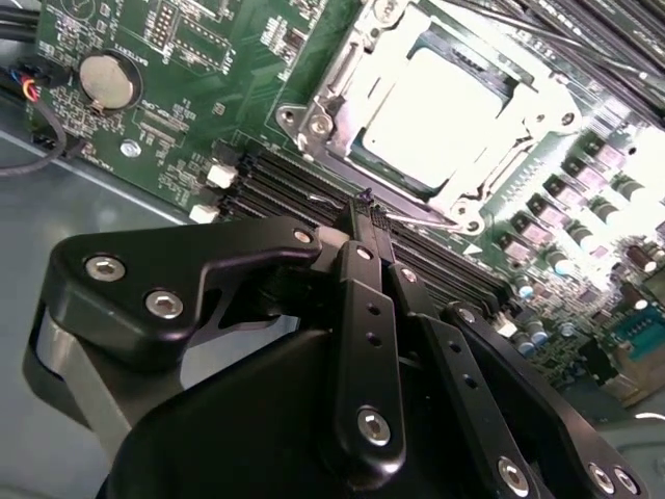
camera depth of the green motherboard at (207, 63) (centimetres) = 15.6
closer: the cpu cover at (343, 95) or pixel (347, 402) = pixel (347, 402)
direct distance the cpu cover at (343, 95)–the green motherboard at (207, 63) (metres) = 0.054
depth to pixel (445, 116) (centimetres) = 15.4
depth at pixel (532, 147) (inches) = 6.3
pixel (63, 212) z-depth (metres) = 0.156
